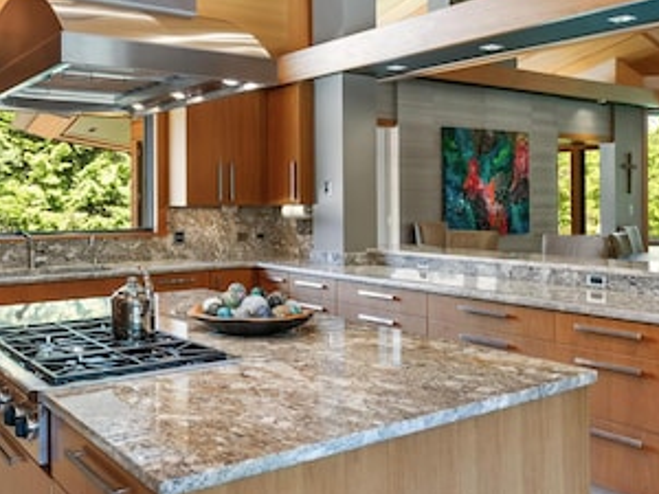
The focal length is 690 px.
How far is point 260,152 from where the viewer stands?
18.0 feet

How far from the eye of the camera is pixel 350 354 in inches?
86.7

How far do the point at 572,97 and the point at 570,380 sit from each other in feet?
25.4

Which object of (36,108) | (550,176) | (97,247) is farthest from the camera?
(550,176)

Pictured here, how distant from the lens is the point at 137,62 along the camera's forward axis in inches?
76.2

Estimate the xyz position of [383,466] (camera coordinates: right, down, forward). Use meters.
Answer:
(0.11, 0.48, 1.57)

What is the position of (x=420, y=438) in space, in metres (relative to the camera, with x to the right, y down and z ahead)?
(0.20, 0.43, 1.65)

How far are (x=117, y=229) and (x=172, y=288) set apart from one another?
2.68 feet

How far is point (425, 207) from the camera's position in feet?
24.6

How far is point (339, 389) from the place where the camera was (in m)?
1.80

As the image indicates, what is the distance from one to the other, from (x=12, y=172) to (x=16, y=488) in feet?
11.4

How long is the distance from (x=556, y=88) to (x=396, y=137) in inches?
101

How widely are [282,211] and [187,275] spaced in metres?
1.09

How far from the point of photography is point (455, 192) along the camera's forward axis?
7.74 m

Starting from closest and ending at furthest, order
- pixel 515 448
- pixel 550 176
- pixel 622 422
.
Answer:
pixel 515 448 < pixel 622 422 < pixel 550 176

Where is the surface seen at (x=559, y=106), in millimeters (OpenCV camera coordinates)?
(2828, -1785, 8974)

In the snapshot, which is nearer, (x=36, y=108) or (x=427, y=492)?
(x=427, y=492)

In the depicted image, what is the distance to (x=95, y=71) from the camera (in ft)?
6.70

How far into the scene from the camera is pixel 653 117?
11099 millimetres

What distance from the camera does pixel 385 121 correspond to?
23.7 feet

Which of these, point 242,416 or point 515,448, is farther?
point 515,448

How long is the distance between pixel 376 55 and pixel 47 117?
2480 millimetres

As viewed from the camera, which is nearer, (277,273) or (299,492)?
(299,492)
